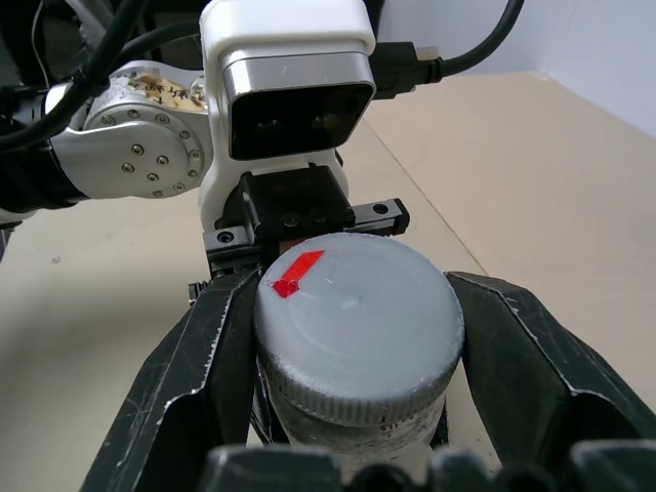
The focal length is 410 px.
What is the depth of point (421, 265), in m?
0.099
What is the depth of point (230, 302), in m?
0.079
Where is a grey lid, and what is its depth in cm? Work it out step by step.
Location: (361, 347)
Edges: (256, 329), (462, 329)
Span in the image = 462 - 256 = 206 px
Physical span ≈ 4.4 cm
Depth = focal length * physical span / span in the image = 410 * 4.4 / 206 = 8.8 cm
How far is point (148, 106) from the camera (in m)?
0.179
